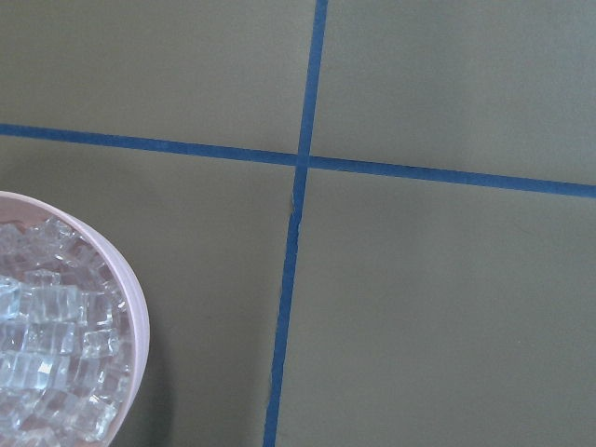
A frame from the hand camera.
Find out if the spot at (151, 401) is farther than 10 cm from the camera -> yes
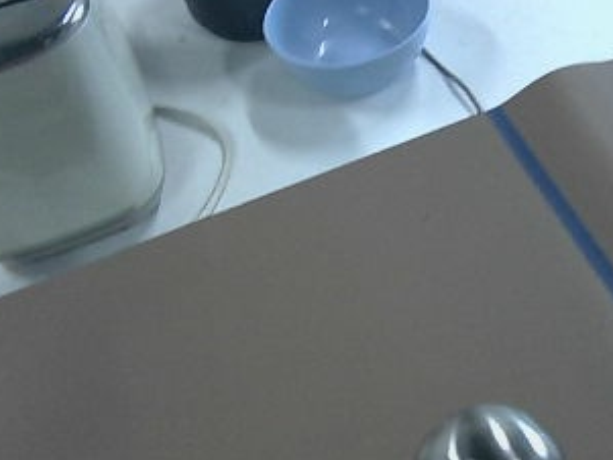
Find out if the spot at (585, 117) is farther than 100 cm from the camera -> no
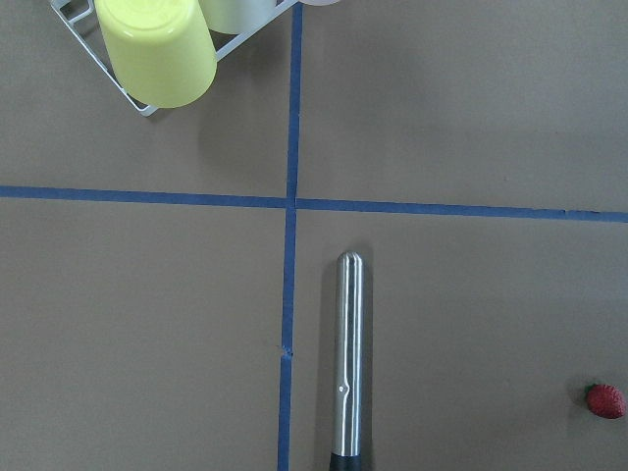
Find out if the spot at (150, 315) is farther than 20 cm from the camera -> yes
